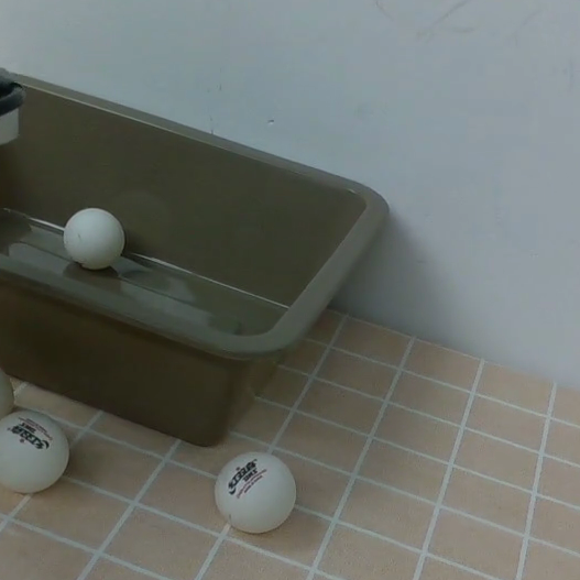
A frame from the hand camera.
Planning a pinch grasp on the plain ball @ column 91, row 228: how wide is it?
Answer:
3.9 centimetres.
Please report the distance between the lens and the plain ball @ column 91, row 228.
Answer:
65.0 centimetres.
